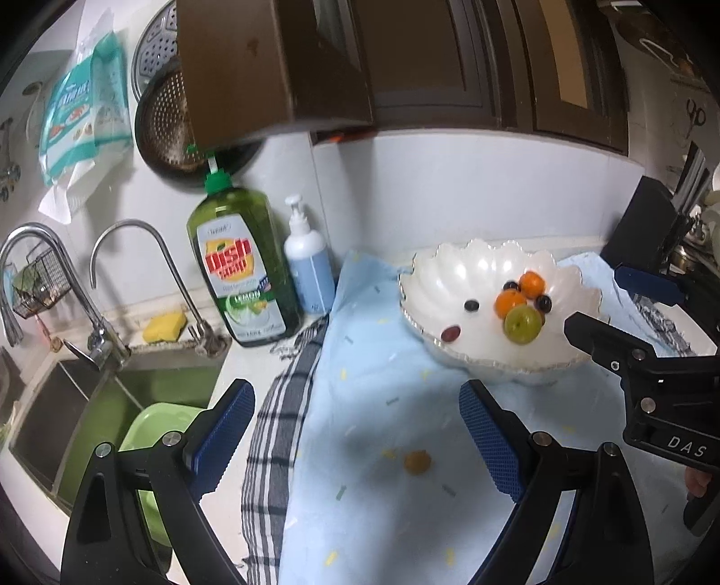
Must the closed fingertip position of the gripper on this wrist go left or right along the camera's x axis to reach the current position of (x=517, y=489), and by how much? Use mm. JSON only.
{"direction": "right", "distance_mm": 45}

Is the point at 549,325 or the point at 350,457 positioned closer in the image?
the point at 350,457

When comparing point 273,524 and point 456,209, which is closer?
point 273,524

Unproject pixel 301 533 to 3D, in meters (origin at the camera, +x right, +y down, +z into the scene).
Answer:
(-0.047, 0.193, 0.172)

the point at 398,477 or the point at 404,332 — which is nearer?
the point at 398,477

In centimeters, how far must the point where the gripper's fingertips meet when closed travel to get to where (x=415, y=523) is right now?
15.8

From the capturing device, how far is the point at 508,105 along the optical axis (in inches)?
14.55

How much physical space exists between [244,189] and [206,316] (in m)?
0.270

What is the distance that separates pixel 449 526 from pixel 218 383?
0.336 metres

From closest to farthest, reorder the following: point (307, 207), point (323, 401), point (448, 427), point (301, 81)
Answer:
1. point (301, 81)
2. point (448, 427)
3. point (323, 401)
4. point (307, 207)

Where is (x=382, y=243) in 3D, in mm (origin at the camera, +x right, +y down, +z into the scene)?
(41, -101, 438)

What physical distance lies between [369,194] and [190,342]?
40.0 centimetres

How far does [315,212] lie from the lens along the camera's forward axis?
0.400m

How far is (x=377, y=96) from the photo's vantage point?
418 mm

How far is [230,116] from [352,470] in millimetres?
275

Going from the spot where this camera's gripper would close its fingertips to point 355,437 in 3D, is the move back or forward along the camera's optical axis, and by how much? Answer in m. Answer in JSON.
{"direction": "forward", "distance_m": 0.121}

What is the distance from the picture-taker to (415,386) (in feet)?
0.957

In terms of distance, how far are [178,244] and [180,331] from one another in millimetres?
170

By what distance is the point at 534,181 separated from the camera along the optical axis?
37.3 centimetres

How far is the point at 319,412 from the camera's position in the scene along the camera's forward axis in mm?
278

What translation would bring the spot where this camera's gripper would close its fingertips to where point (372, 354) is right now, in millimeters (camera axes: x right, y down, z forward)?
(21, 26, 216)

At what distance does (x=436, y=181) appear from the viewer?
0.379 metres

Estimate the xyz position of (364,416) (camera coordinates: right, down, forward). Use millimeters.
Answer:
(8, 114, 270)

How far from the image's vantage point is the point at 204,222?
0.279 m

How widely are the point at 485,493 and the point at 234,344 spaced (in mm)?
396

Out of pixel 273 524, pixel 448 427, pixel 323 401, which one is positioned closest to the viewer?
pixel 273 524

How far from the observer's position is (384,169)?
1.206 feet
